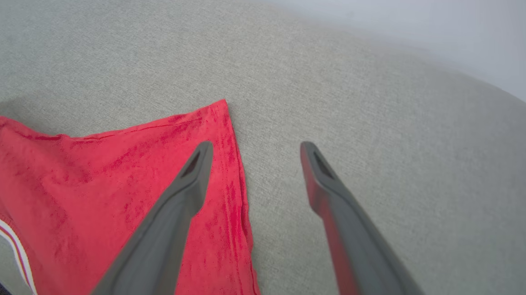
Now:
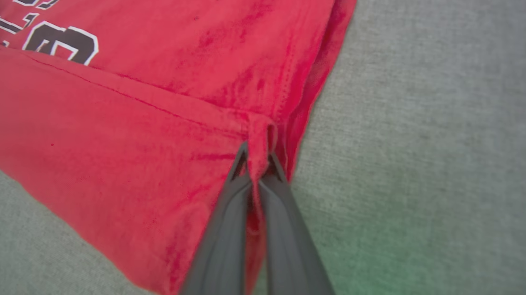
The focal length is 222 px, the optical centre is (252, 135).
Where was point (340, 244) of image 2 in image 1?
[284, 254]
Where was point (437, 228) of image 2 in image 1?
[323, 254]
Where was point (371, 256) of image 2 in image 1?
[296, 261]
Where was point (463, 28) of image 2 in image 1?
[358, 169]
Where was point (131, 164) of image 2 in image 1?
hidden
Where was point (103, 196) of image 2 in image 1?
hidden
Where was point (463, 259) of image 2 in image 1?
[330, 268]
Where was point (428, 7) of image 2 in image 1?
[346, 154]
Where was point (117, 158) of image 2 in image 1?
hidden
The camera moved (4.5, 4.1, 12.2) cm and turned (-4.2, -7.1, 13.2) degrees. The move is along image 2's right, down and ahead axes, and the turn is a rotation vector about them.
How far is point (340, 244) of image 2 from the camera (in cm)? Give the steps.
Same point in image 1: (284, 254)
Lens distortion: small
Corrected for the turn = (284, 254) rotated by (4.2, 7.1, -13.2) degrees = (336, 224)
Parallax in y = 224 - 244 = -20 px
Pixels from centre = 224 - 135 = 89 px
Depth = (focal length * move down - pixels from centre * move ahead) / parallax = (222 * 4.1 - 89 * 12.2) / (-20) = (910.2 - 1085.8) / (-20) = -175.6 / (-20) = 8.8 cm
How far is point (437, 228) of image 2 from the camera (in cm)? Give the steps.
Same point in image 1: (323, 254)
Lens distortion: too large to triangulate
Depth by eye: about 8.1 cm
